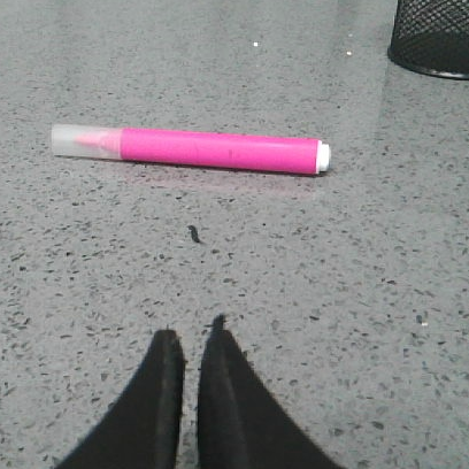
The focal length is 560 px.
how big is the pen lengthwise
5.3 inches
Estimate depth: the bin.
13.2 inches
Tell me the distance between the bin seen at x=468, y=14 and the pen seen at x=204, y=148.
7.6 inches
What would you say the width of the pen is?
0.6 inches
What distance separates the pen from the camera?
10.2 inches
